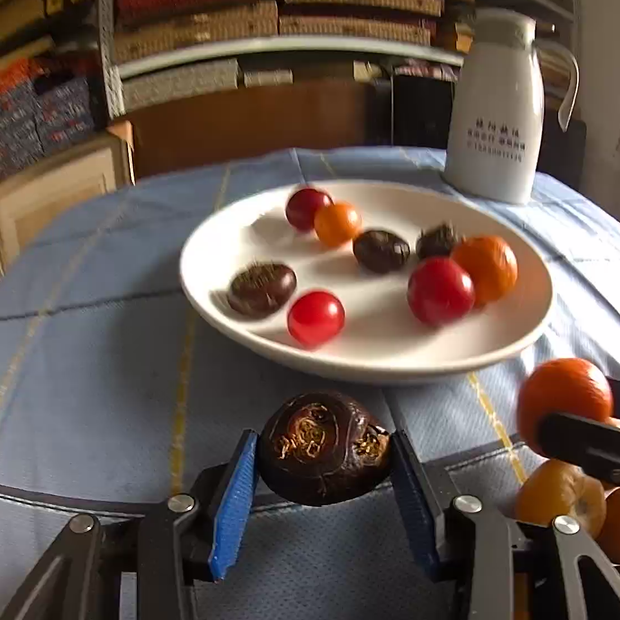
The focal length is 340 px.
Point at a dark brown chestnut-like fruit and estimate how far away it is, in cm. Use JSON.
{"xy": [323, 451], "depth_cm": 10.6}
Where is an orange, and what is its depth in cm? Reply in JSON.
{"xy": [571, 386], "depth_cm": 10.5}
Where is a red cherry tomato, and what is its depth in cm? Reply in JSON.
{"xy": [440, 288], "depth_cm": 17.2}
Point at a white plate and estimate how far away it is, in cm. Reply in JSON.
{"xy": [382, 346], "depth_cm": 18.4}
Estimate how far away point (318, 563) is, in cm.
11.3
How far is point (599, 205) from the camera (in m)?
1.058
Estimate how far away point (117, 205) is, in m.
0.406
